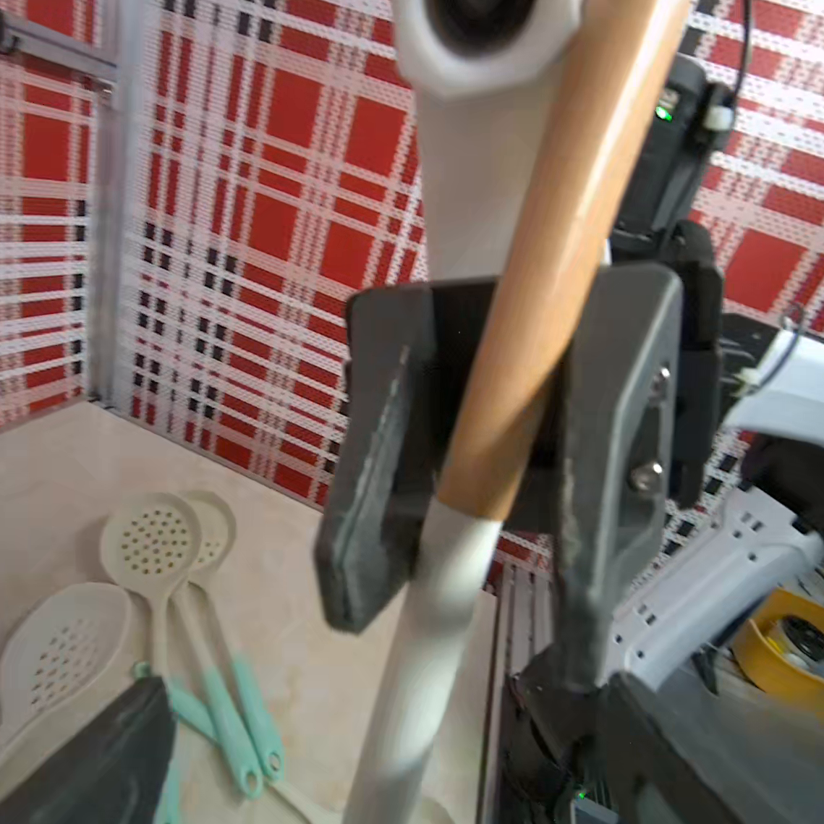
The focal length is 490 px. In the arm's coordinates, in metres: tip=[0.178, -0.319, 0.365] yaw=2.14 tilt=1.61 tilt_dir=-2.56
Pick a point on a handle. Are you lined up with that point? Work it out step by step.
Handle: at (514, 385)
Going straight down, the gripper lands at: (347, 793)
Error right in the picture ≈ 0.010 m
Error up in the picture ≈ 0.023 m
Picture right, in the arm's axes = (cos(yaw), sin(yaw)) = (cos(2.14), sin(2.14)) = (-0.539, 0.842)
Picture up, in the arm's axes = (-sin(yaw), cos(yaw)) = (-0.842, -0.539)
Move = error right * picture right + error up * picture up = 0.010 * (-0.539, 0.842) + 0.023 * (-0.842, -0.539) = (-0.025, -0.004) m
Goal = tip + move = (0.178, -0.319) + (-0.025, -0.004) = (0.153, -0.323) m
Distance to move = sqrt((-0.025)^2 + (-0.004)^2) = 0.025 m
Lined up (within 0.02 m)? 0.025 >= 0.02, so no
